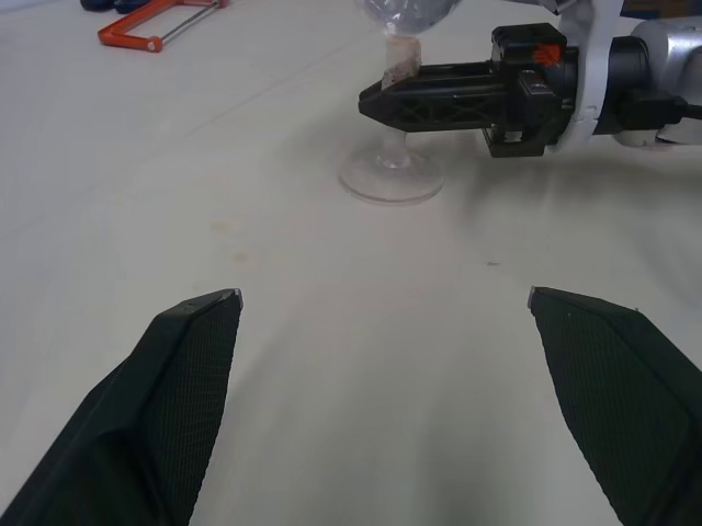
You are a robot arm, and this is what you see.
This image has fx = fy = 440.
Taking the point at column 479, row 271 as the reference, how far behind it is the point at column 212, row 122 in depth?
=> approximately 99mm
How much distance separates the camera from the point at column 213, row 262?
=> approximately 214mm
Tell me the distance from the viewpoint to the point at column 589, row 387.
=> approximately 81mm
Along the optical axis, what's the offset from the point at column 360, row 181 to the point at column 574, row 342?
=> approximately -179mm
